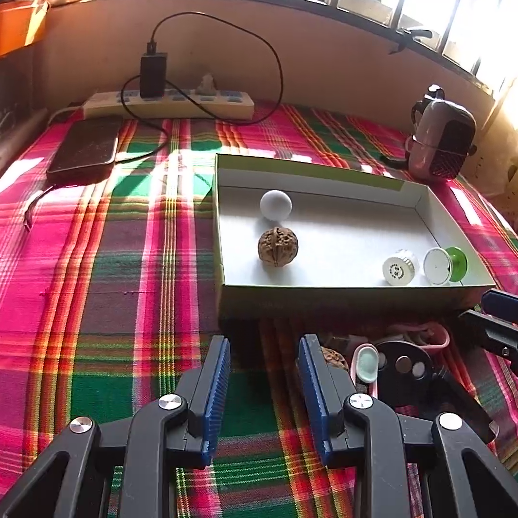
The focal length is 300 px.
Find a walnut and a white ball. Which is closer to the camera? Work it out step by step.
Walnut: pixel (278, 247), depth ≈ 20.2 cm
White ball: pixel (276, 204), depth ≈ 24.0 cm
Compare the depths: 20.2 < 24.0
Answer: walnut
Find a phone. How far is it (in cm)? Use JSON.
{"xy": [86, 149], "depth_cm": 26.6}
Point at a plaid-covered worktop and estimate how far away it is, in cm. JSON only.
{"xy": [59, 307], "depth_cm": 16.2}
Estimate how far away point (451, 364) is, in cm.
19.1
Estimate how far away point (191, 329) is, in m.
0.174
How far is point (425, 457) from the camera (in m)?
0.061
